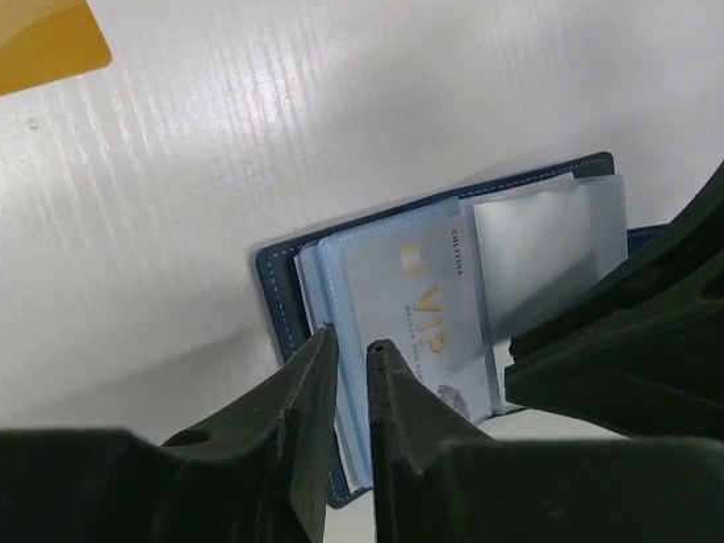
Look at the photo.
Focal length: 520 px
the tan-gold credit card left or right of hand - Left
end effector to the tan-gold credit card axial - 0.056 m
